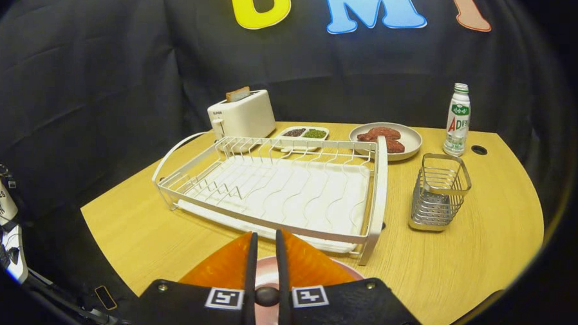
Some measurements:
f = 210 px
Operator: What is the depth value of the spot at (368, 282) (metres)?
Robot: Depth: 0.072 metres.
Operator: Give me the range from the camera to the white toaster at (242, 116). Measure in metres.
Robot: 0.561 metres, roughly.
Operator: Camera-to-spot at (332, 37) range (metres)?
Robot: It's about 0.584 metres away.
